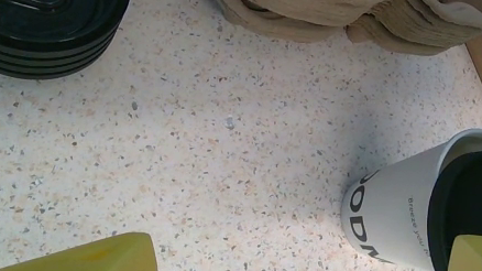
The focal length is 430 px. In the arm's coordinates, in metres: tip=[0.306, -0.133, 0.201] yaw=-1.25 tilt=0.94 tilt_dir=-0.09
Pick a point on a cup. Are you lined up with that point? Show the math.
Cup: at (401, 209)
Going straight down, the gripper lands at: (148, 256)
Offset right in the picture ≈ 0.121 m
Offset up in the picture ≈ 0.026 m
Picture right, in the arm's axes = (cos(yaw), sin(yaw)) = (cos(-1.25), sin(-1.25)) = (0.315, -0.949)
Picture up, in the arm's axes = (-sin(yaw), cos(yaw)) = (0.949, 0.315)
Move = offset right × picture right + offset up × picture up = 0.121 × (0.315, -0.949) + 0.026 × (0.949, 0.315) = (0.063, -0.107) m
Goal = tip + move = (0.306, -0.133) + (0.063, -0.107) = (0.369, -0.240) m
Length of the move = √(0.063² + (-0.107)²) = 0.124 m
Lined up (within 0.02 m)? 0.124 ≥ 0.02, so no
